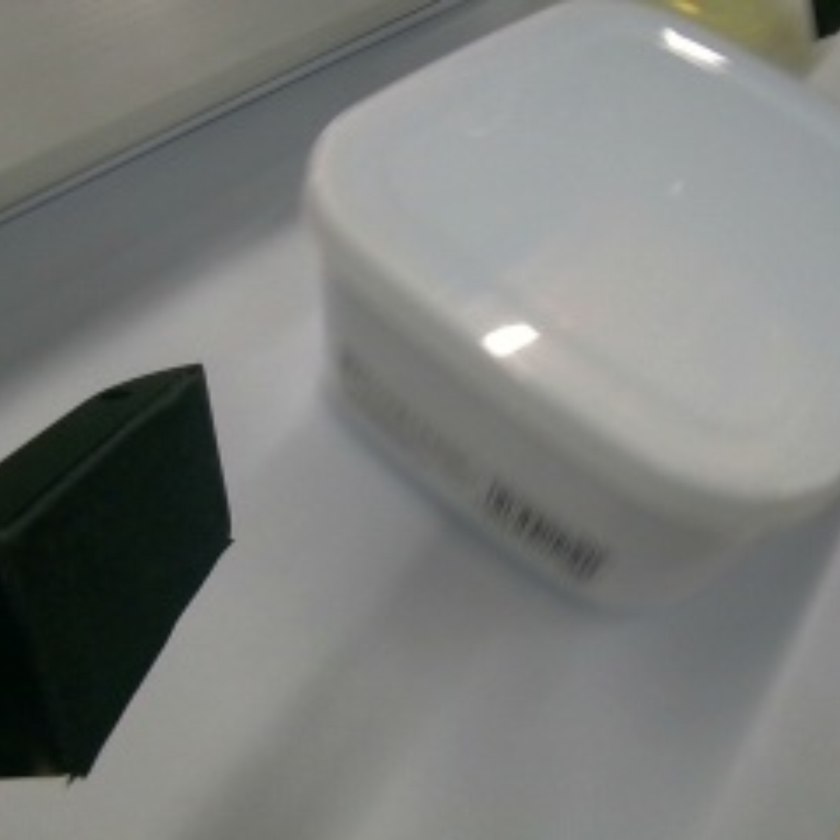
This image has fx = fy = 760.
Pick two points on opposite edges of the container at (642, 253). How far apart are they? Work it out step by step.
Actual size ≈ 12.9 cm
Edge pixels: (459, 505), (745, 56)
Size in pixels = √((745 - 459)² + (505 - 56)²) = 532 px
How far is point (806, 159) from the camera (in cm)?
16.7
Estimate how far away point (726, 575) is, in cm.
18.2
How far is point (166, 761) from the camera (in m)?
0.14
